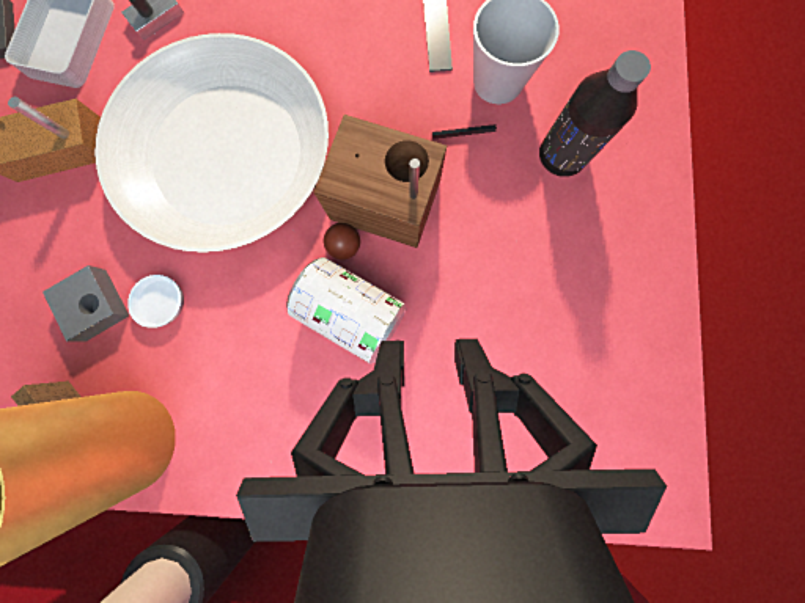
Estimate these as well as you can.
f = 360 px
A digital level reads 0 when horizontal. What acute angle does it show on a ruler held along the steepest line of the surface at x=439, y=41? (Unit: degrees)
0
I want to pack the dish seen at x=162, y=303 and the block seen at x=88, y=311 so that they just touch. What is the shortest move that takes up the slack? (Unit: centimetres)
1.0
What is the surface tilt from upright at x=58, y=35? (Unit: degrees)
90
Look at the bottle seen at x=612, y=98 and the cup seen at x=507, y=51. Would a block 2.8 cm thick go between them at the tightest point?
yes
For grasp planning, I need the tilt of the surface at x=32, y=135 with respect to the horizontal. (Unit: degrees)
0
